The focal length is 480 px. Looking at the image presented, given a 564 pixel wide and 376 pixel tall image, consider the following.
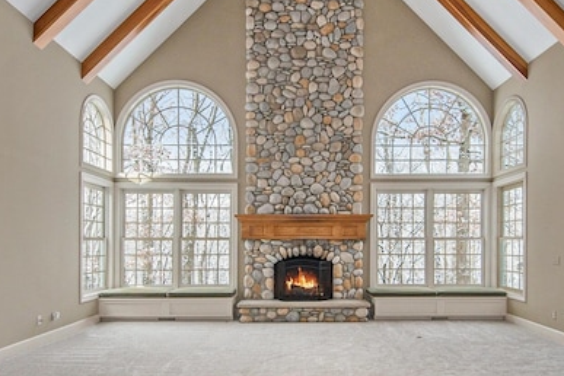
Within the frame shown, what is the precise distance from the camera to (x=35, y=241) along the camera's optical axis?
5960 millimetres

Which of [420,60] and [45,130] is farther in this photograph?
[420,60]

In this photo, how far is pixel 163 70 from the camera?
8547 millimetres

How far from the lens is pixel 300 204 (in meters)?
8.08

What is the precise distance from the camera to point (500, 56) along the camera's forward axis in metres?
7.19

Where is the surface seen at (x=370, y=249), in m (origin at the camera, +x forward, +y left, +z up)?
(8.14, -1.53, -1.07)

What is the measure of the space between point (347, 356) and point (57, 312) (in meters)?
3.86

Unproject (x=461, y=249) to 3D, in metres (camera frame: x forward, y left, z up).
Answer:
(8.23, -3.14, -1.09)

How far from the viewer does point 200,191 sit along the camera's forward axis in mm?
8466

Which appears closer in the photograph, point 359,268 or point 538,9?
point 538,9

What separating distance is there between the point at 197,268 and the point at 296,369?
404cm

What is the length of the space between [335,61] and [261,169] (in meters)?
2.21

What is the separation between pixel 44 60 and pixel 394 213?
18.5 ft

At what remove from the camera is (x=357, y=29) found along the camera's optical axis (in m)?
8.41

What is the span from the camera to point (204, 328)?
7.01m

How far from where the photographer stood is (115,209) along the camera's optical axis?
840 cm

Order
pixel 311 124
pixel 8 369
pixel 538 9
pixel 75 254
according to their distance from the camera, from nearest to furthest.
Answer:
1. pixel 8 369
2. pixel 538 9
3. pixel 75 254
4. pixel 311 124

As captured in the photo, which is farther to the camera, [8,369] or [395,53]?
[395,53]

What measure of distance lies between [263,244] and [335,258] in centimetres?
124

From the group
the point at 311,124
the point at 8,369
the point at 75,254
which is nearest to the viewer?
the point at 8,369

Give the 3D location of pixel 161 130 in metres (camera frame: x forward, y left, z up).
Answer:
(8.60, 2.06, 0.96)

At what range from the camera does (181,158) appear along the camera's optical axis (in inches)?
336

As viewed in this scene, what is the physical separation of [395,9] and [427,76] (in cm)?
126
